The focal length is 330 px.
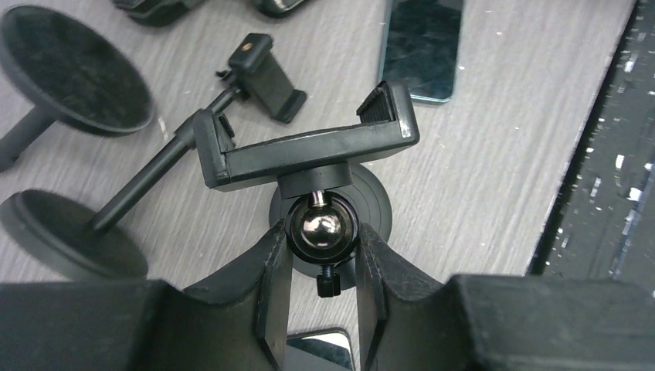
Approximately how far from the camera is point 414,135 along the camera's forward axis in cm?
11.0

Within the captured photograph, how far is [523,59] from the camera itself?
1.049ft

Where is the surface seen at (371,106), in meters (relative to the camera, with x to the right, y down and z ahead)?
(0.017, -0.031, 0.130)

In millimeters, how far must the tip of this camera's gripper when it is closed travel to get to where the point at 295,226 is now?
29

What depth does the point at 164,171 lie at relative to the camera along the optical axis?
0.28 metres

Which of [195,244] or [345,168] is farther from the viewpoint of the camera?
[195,244]

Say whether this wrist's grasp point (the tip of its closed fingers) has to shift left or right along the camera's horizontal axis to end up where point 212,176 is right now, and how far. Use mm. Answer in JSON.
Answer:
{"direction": "left", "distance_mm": 33}

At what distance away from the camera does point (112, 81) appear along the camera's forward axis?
0.937 feet

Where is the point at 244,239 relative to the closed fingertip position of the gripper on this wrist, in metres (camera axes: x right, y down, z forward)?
(-0.076, 0.032, 0.170)

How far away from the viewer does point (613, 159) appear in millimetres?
315

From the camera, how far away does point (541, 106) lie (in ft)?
1.04

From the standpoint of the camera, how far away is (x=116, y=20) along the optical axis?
326mm

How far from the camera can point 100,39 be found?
29.8 cm

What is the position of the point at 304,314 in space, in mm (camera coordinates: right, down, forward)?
(-22, 122, 317)

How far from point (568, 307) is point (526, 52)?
0.36 m

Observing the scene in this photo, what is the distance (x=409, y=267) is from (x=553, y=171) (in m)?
0.30

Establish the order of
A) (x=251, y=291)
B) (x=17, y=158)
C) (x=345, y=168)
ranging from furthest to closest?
(x=17, y=158)
(x=345, y=168)
(x=251, y=291)

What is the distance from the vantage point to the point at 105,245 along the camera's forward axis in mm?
254

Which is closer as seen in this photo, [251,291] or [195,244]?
[251,291]

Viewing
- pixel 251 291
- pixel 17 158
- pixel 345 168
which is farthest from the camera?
pixel 17 158

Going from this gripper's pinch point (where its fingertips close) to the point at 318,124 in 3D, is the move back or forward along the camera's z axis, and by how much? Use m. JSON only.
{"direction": "forward", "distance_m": 0.172}

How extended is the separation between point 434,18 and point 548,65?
120 mm

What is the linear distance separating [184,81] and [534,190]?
1.159ft

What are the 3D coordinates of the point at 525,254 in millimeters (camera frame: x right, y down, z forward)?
(188, 65, 315)

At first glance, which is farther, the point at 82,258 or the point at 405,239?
the point at 405,239

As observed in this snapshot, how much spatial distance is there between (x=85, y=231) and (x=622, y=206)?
0.47 m

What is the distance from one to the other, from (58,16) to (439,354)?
36.0 cm
